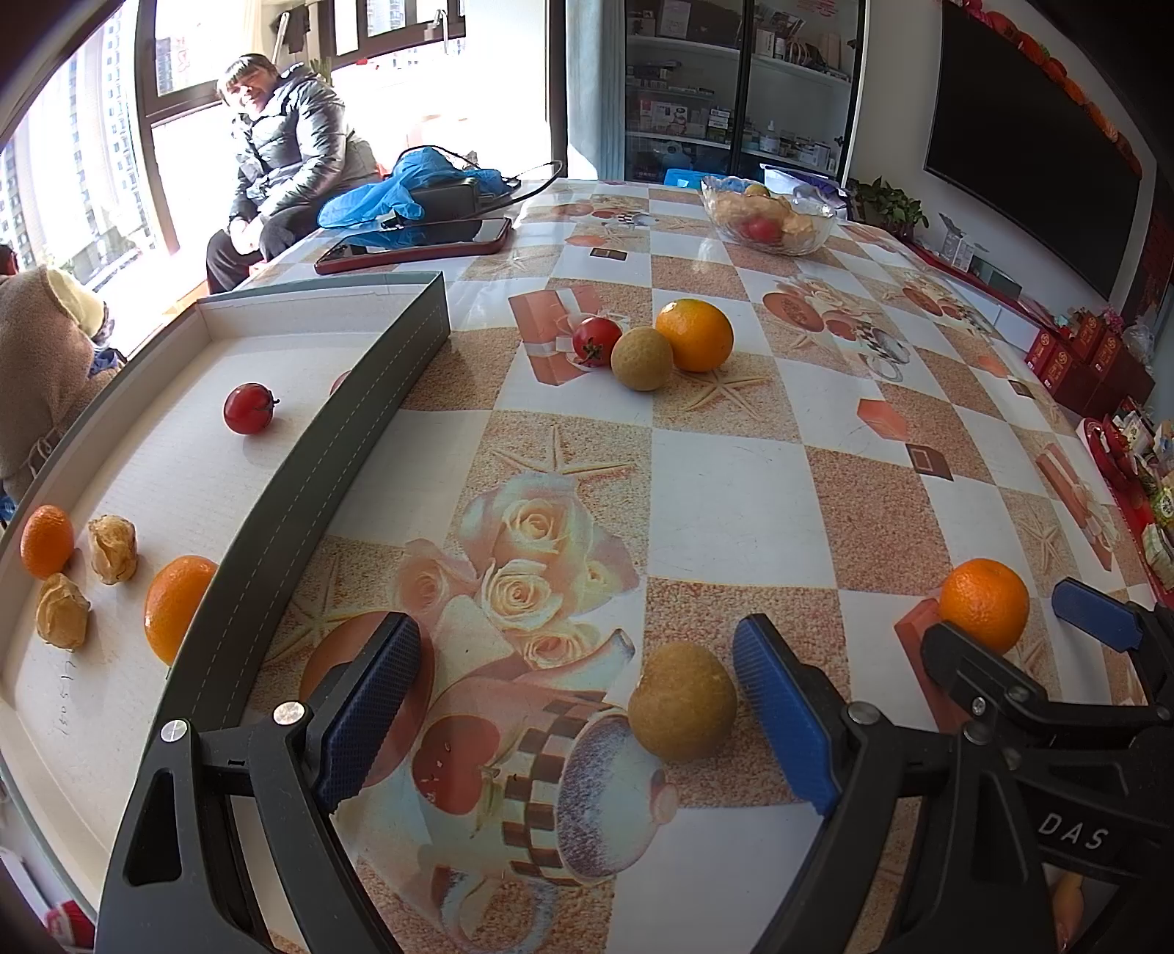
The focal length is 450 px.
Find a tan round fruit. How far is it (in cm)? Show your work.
Pixel: (642, 356)
Opposite edges: (611, 358), (672, 358)
Span in pixels = 672 - 611 = 61 px
Actual span ≈ 2.5 cm
Distance = focal length · actual span / span in pixels = 450 · 2.5 / 61 = 18.4 cm
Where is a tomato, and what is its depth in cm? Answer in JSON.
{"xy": [596, 336], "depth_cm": 18.3}
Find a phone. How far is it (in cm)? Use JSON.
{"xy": [483, 236], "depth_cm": 30.2}
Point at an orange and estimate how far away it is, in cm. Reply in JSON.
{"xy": [698, 332], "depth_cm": 17.5}
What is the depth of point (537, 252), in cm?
28.9
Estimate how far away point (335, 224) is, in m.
0.357
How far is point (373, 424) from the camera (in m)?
0.158
